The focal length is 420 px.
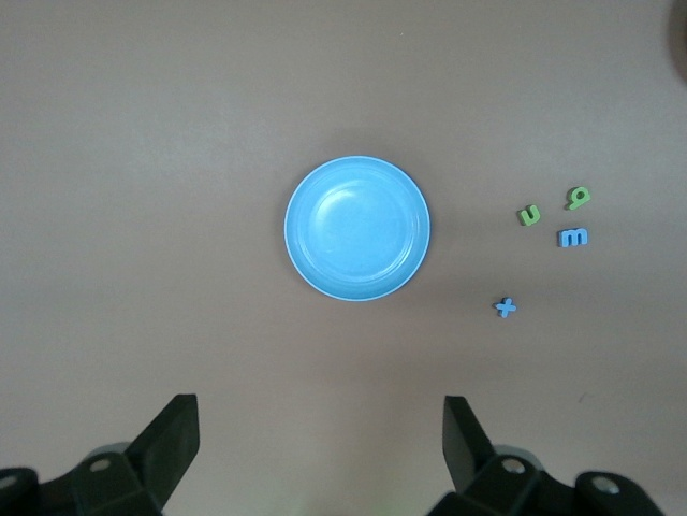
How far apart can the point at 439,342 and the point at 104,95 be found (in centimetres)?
58.7

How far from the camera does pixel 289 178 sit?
0.581 metres

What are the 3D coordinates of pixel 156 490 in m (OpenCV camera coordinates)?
(-0.058, 0.070, 0.126)

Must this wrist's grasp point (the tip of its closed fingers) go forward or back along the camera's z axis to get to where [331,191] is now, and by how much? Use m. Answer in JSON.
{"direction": "forward", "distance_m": 0.416}

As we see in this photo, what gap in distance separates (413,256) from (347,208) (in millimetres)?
115

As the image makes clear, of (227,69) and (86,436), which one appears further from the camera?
(86,436)

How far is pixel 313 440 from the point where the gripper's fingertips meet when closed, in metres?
0.542

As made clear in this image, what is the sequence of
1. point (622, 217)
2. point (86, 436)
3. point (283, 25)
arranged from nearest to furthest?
point (283, 25), point (622, 217), point (86, 436)

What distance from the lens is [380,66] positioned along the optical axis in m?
0.554

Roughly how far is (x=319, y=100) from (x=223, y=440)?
53.5 centimetres

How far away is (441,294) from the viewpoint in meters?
0.613

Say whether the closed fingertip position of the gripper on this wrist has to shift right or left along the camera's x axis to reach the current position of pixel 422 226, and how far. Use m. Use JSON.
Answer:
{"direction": "right", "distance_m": 0.114}

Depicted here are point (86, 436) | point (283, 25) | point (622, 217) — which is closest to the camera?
point (283, 25)

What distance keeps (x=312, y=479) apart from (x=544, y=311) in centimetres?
45.2

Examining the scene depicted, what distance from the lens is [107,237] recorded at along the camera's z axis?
1.954 feet

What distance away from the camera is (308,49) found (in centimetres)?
54.9

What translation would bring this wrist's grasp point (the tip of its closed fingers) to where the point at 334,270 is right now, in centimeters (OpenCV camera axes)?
(-0.8, -5.1, 43.7)

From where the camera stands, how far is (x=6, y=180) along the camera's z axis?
579 mm

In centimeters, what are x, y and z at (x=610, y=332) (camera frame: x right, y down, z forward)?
(39.9, 10.6, 62.5)

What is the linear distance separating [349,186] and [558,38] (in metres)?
0.339

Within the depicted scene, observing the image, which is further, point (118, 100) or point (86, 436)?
point (86, 436)

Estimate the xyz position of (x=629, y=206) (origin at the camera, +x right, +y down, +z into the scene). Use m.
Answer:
(0.405, -0.080, 0.590)

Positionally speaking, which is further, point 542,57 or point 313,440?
point 313,440

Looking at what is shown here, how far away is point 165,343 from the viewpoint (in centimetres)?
62.7

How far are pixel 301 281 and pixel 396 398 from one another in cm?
23.6

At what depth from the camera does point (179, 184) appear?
582 mm

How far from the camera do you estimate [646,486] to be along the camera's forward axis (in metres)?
0.674
